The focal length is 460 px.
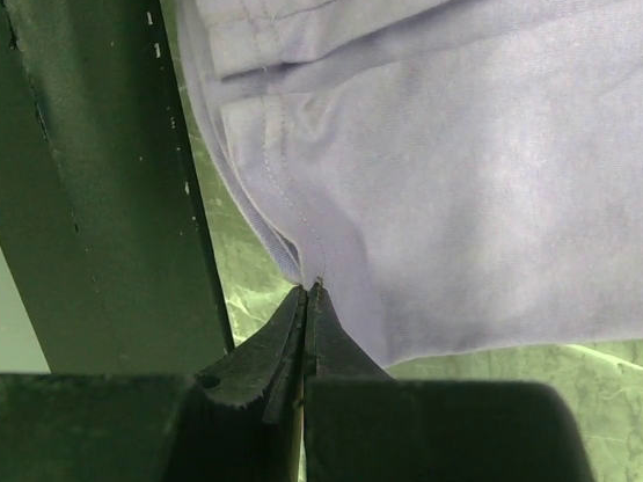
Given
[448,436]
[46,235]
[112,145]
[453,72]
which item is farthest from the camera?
[46,235]

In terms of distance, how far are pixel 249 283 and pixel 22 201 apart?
0.12 m

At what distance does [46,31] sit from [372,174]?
0.14 metres

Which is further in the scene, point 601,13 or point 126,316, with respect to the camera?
point 126,316

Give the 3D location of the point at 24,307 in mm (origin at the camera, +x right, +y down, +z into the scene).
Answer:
(-158, 35, 241)

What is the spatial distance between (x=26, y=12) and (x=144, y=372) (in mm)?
168

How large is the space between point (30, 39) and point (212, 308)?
0.13 metres

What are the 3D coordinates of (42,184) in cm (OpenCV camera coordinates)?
(-12.6, -2.5, 20.5)

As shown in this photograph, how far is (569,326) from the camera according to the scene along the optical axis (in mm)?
158

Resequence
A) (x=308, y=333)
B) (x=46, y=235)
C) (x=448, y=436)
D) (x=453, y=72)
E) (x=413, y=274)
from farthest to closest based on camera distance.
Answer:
1. (x=46, y=235)
2. (x=413, y=274)
3. (x=453, y=72)
4. (x=308, y=333)
5. (x=448, y=436)

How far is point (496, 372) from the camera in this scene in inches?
6.92

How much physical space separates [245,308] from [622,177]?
150mm

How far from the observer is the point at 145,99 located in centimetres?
17.8

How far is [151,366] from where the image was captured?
22.9 centimetres

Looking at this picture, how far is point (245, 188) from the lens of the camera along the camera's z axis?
0.533 feet

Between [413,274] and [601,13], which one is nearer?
[601,13]

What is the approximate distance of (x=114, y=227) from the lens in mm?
203

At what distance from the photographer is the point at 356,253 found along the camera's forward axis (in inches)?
6.47

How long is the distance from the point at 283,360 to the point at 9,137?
0.18m

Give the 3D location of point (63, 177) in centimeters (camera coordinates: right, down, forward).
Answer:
(-11.4, -2.8, 20.0)

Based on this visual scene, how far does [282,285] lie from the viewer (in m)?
0.19

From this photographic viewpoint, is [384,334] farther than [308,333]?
Yes

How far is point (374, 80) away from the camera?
0.14 meters
